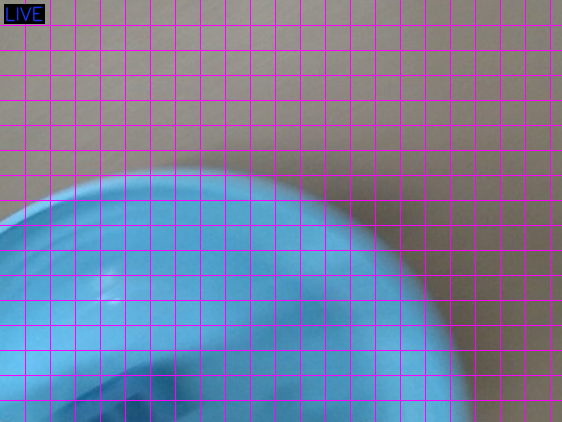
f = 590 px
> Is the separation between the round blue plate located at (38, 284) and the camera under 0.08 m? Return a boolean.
False
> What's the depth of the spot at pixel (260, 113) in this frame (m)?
0.210
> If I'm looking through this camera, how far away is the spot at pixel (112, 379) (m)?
0.205
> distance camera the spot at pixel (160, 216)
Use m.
0.198
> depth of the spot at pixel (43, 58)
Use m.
0.198
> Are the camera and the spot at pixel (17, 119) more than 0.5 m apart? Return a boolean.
False
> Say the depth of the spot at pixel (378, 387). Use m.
0.216
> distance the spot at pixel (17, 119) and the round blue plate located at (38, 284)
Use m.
0.058
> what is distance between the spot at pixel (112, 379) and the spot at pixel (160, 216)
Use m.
0.062
